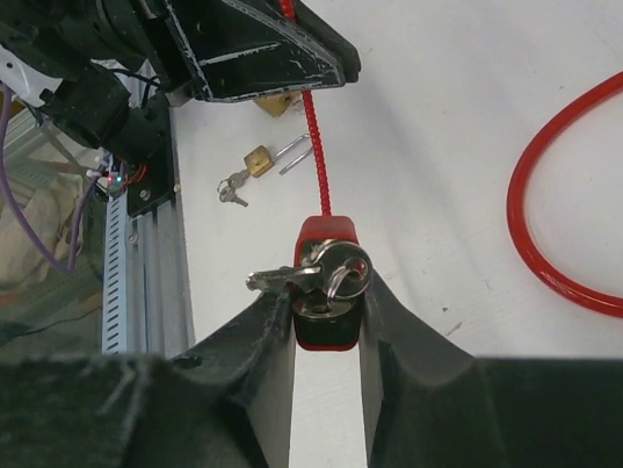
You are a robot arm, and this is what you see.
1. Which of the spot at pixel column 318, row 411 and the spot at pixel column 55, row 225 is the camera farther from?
The spot at pixel column 55, row 225 is the more distant one.
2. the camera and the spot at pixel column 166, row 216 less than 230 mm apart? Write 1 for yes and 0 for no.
0
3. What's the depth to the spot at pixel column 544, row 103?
Somewhere near 365 mm.
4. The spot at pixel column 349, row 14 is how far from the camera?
About 534 mm from the camera.
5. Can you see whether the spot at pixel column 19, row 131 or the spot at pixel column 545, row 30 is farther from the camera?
The spot at pixel column 19, row 131.
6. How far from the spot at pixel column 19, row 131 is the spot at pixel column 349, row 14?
~690 mm
